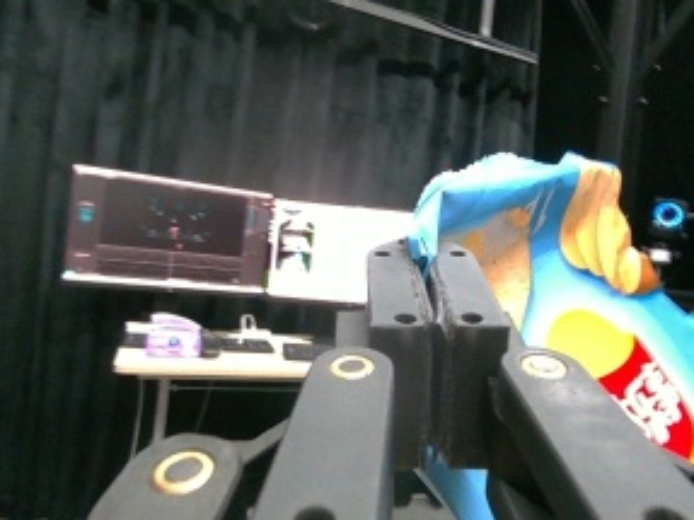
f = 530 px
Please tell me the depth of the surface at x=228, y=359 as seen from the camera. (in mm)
1473 millimetres.

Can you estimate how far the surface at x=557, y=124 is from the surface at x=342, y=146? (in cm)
95.9 centimetres.

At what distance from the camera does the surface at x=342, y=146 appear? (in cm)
208.5 centimetres.

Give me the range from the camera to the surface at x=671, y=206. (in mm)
1221 millimetres.

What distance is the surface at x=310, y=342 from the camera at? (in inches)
70.4 inches.

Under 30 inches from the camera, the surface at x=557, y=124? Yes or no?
No.

